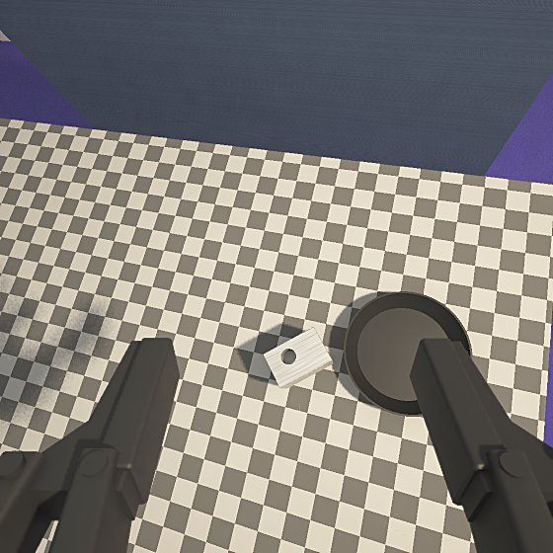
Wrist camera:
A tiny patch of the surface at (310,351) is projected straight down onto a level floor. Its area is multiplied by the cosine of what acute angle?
about 0°
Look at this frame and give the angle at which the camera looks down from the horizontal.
about 71°
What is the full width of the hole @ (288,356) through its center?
about 16 millimetres
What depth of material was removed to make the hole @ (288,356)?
about 24 millimetres
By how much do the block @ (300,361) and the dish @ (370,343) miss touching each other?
about 13 millimetres
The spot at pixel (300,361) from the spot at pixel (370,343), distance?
about 95 millimetres
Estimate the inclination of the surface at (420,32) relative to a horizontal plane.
about 90°
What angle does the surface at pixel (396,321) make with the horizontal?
about 0°
